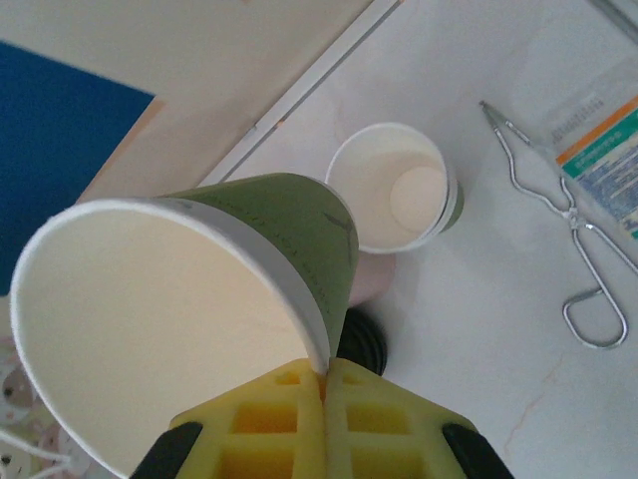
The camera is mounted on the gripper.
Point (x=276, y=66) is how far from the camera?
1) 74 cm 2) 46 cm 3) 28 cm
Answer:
2)
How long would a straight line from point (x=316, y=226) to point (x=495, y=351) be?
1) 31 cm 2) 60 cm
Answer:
1)
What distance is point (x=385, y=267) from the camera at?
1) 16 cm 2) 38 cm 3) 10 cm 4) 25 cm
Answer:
2)
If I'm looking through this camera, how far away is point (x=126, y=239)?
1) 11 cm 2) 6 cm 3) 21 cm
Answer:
1)
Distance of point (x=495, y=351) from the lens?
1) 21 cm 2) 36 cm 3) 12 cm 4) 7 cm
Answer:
2)
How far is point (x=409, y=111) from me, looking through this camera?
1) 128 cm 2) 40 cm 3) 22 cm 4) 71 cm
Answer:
2)
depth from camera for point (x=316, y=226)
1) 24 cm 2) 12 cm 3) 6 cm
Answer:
2)
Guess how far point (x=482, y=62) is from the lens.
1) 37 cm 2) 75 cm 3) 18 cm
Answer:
1)
